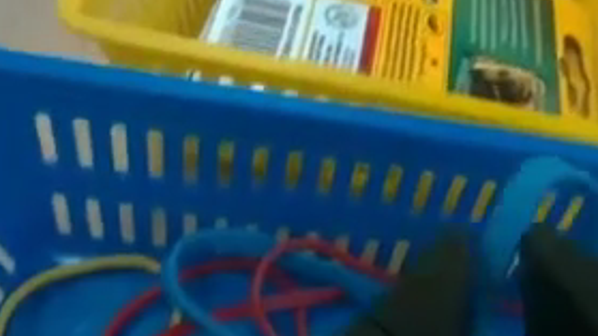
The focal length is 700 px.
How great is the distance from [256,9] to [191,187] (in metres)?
0.062

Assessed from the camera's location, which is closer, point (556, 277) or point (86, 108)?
point (556, 277)

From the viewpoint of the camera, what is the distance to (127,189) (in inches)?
6.32

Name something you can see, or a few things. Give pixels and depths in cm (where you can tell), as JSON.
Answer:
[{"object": "light-blue rubber band", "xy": [534, 193]}, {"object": "yellow-and-green crayon box", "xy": [391, 22], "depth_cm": 19.9}]

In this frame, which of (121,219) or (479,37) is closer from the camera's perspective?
(121,219)

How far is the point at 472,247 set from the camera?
0.099 metres

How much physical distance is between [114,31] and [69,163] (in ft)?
0.100

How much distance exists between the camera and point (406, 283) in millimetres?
83

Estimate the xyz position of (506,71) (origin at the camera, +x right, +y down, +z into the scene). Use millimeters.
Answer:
(60, -28, 193)

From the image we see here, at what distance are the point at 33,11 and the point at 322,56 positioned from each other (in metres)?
0.091

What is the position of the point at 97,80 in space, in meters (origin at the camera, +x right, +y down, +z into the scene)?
(-0.036, -0.017, 0.138)

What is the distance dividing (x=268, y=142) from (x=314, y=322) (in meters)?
0.049

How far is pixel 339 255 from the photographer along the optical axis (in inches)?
6.52

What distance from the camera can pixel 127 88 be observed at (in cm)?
13.8

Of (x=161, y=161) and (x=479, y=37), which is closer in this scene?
(x=161, y=161)

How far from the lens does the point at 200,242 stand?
0.540 feet

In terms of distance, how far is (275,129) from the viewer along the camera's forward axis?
141mm

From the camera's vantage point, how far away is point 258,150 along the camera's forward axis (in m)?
0.147
